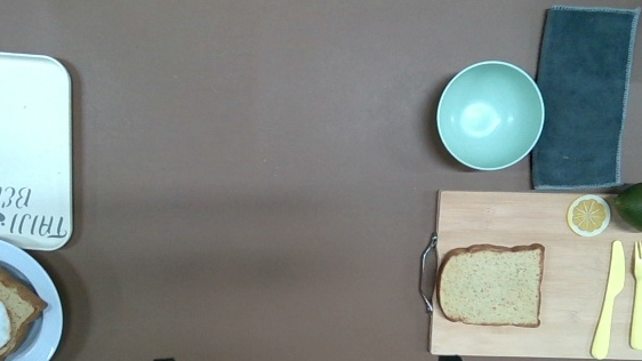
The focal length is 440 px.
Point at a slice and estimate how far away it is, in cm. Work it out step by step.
Position in the image: (489, 283)
Opposite edges: (438, 282), (539, 285)
Apparent size = √((539 − 438)² + (285 − 282)²) = 101 px
Actual size ≈ 14.5 cm
Distance from the camera = focal length × actual size / apparent size = 440 × 14.5 / 101 = 63.2 cm
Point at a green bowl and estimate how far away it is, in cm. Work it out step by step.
Position in the image: (491, 103)
Opposite edges: (490, 61), (490, 169)
Apparent size = 169 − 61 = 108 px
Actual size ≈ 13.6 cm
Distance from the camera = focal length × actual size / apparent size = 440 × 13.6 / 108 = 55.4 cm
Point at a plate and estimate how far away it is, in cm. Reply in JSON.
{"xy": [40, 344], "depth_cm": 61.3}
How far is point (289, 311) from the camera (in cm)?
63.8
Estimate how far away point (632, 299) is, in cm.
62.0
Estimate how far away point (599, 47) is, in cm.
58.1
